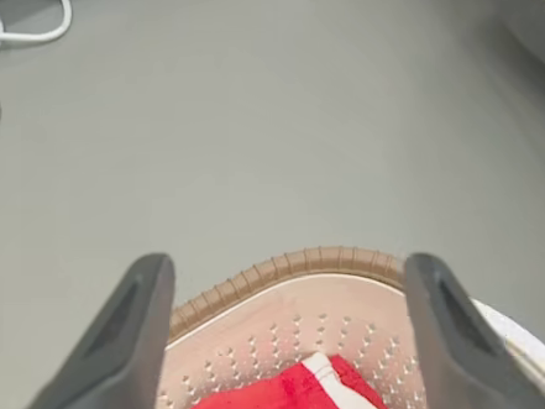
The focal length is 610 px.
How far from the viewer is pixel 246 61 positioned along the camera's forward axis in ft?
1.790

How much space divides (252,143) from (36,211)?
6.88 inches

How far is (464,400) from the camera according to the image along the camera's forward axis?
0.074m

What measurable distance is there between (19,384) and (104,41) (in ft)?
1.026

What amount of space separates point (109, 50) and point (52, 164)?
12.9cm

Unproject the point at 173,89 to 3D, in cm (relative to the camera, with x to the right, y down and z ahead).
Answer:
(-8.4, -10.0, 53.0)

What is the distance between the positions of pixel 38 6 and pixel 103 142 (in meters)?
0.180

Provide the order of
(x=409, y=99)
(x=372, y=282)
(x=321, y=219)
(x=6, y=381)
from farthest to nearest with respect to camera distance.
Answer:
(x=409, y=99), (x=321, y=219), (x=6, y=381), (x=372, y=282)

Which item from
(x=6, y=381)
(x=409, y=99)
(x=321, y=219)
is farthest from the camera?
(x=409, y=99)

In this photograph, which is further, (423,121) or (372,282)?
(423,121)

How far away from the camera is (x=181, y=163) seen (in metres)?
0.489

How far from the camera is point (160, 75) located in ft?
1.764

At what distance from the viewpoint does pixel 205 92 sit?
52.7 cm

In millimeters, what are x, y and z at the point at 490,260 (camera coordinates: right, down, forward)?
(162, 41, 438)

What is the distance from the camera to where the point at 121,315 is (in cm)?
9.3

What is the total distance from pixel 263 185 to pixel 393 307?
0.718 feet

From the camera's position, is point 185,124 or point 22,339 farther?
point 185,124

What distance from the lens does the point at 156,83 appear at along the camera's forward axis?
53.5 cm

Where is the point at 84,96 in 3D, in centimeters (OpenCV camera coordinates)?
(-15.9, -9.2, 52.7)

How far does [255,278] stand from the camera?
0.264 metres

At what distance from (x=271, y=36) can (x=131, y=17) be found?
133 mm

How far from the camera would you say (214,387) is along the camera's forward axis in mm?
309
